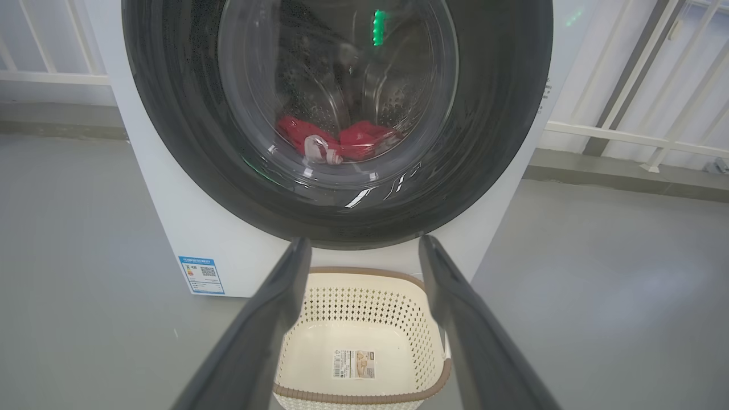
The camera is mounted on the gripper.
Question: How far from the camera would you say the spot at pixel column 564, row 250 is? No need to be exact. Use a full sentence.
Answer: The spot at pixel column 564, row 250 is at a depth of 914 mm.

Question: Camera-to-spot at pixel column 594, row 229 range? No need to be exact. Use a full sentence.
Answer: The distance from the camera to the spot at pixel column 594, row 229 is 1042 mm.

Question: Is the bright red clothes at column 341, row 142 less than 760 mm from the camera? (Y/N)
Answer: Y

Question: Which is the more distant of the spot at pixel column 607, row 204 and the spot at pixel column 299, row 230? Use a full sentence.
Answer: Checking the spot at pixel column 607, row 204 against the spot at pixel column 299, row 230, the farther from the camera turns out to be the spot at pixel column 607, row 204.

Question: does the spot at pixel column 465, row 302 sit further than 29 mm away from the lens
(Y/N)
Answer: Y

